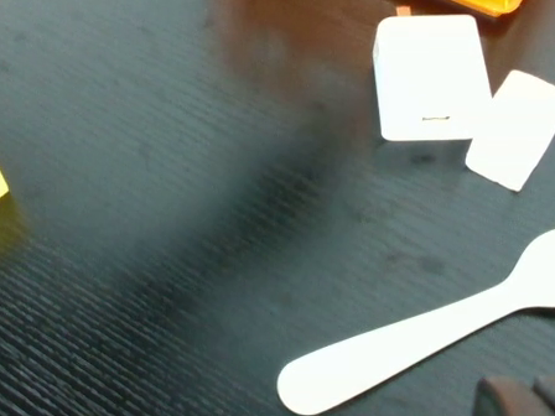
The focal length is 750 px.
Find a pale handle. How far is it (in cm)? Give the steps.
Position in the image: (322, 379)
Edges: (282, 399), (505, 288)
Span in the image = sqrt((505 - 282)^2 + (399 - 288)^2) = 249 px
Physical span: about 10.6 cm
Depth = focal length * physical span / span in the image = 750 * 10.6 / 249 = 31.9 cm
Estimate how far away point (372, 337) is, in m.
0.306
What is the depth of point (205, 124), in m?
0.370
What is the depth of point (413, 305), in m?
0.317
